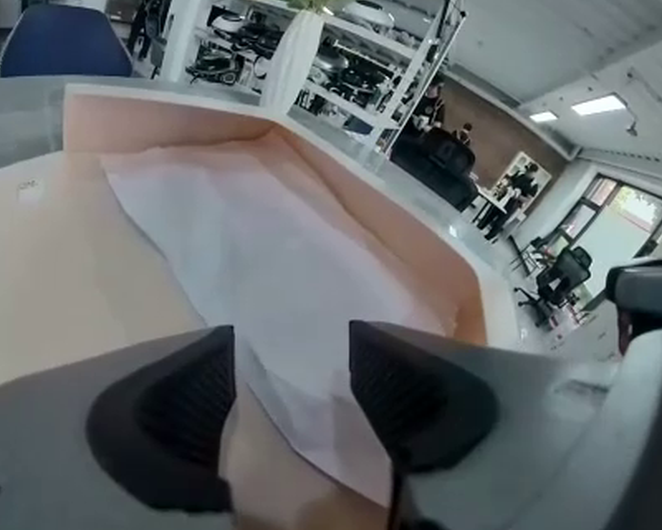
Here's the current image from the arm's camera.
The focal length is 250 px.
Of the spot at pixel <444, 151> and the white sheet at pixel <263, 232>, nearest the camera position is the white sheet at pixel <263, 232>.
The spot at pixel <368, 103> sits 50.9 inches from the camera.
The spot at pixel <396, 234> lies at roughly 8.2 inches from the camera.
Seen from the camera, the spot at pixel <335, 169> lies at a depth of 8.3 inches.
